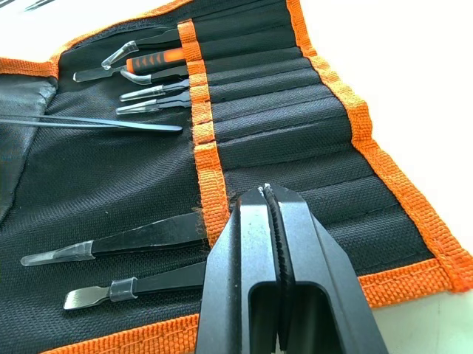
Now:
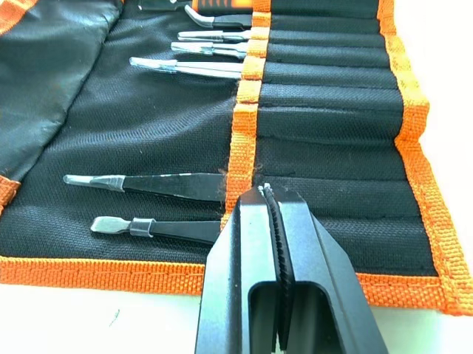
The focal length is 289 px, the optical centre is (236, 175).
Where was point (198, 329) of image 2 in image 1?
on the gripper
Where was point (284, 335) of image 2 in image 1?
on the gripper
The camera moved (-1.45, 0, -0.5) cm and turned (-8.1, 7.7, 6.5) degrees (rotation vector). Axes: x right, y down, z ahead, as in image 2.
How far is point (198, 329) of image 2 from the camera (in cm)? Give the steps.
In image 1: it moves with the camera, so can't triangulate
Depth by eye: about 5.4 cm
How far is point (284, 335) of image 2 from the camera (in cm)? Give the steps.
In image 1: it moves with the camera, so can't triangulate
Depth by eye: about 6.5 cm
